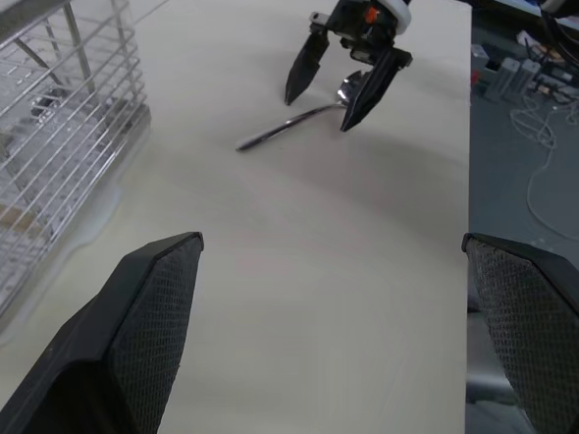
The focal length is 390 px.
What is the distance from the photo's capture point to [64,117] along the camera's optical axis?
231 mm

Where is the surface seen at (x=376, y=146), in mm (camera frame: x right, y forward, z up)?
(77, 343, 62)

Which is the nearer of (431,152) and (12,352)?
(12,352)

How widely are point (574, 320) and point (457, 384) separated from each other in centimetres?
18.3

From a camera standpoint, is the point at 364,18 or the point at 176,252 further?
the point at 364,18

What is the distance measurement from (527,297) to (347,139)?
0.28 meters

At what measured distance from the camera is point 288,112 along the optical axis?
0.36m

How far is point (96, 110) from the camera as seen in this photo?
254mm

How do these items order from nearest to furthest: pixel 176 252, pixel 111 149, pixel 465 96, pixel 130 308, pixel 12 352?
pixel 130 308 < pixel 176 252 < pixel 12 352 < pixel 111 149 < pixel 465 96

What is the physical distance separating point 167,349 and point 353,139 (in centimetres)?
29.6

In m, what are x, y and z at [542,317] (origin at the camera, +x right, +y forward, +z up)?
(0.046, 0.069, -0.018)

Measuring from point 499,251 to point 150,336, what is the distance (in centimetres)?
7.4

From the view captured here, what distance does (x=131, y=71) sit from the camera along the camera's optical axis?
0.907 feet

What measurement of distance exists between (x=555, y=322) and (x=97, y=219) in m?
0.26

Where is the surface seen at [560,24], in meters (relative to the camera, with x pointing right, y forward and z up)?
(0.243, 0.338, 0.173)

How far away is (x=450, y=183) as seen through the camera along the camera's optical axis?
0.33 m

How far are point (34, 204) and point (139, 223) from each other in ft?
0.20

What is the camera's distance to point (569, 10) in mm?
302

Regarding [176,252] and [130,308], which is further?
[176,252]

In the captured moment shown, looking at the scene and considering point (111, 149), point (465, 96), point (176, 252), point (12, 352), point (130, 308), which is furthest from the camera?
point (465, 96)

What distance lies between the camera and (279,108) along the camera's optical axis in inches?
14.23

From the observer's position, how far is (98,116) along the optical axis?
10.24 inches

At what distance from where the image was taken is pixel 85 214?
0.26 m
